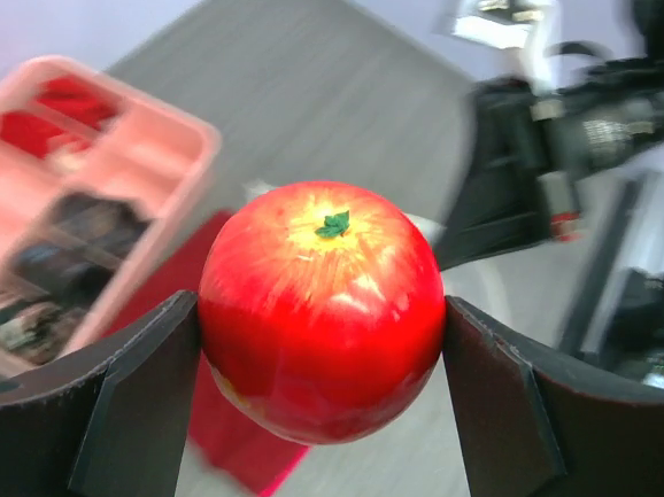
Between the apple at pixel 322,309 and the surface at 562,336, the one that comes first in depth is the apple at pixel 322,309.
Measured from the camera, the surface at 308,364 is 0.109 m away.
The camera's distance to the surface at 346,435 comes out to 0.122 m.
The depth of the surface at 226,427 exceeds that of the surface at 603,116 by 0.184 m.
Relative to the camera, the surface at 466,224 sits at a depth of 0.298 m.
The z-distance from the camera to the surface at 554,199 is 0.264 m.
